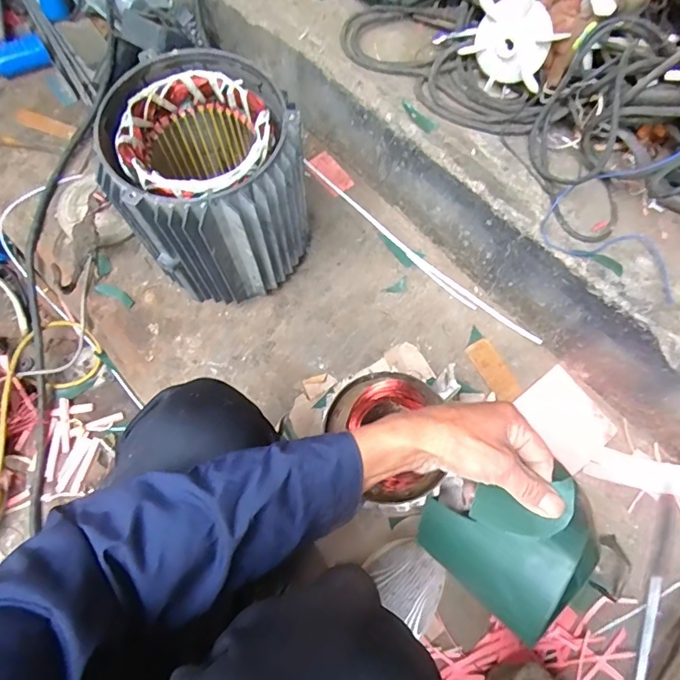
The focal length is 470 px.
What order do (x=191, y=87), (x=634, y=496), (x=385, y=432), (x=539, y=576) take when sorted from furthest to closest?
(x=634, y=496)
(x=191, y=87)
(x=539, y=576)
(x=385, y=432)

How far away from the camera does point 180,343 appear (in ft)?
2.484

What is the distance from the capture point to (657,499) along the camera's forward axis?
0.681 m

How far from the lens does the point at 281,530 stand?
0.330 meters

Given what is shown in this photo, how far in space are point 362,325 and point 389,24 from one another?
1.610ft

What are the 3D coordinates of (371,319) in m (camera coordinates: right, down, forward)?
(0.052, -0.034, 0.767)

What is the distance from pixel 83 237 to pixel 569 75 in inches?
29.19

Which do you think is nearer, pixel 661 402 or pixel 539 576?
pixel 539 576

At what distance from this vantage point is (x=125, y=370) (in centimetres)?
81.4

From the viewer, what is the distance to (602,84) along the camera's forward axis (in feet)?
1.966

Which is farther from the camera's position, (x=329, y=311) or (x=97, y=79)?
(x=97, y=79)

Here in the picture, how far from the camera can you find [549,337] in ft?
2.400

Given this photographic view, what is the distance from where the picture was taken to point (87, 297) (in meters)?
0.808

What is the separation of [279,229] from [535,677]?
25.00 inches

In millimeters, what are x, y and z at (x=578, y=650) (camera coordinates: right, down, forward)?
(304, 396, 595)

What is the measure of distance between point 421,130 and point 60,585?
0.674 metres

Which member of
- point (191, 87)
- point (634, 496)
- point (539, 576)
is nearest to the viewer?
point (539, 576)

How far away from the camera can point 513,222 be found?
0.643 meters

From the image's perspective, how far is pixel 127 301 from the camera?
0.805 meters

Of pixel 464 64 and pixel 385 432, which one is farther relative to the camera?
pixel 464 64

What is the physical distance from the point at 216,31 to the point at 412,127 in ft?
1.563

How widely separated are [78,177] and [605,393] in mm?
968

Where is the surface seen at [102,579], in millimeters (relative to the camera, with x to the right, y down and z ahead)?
(-138, 139, 271)
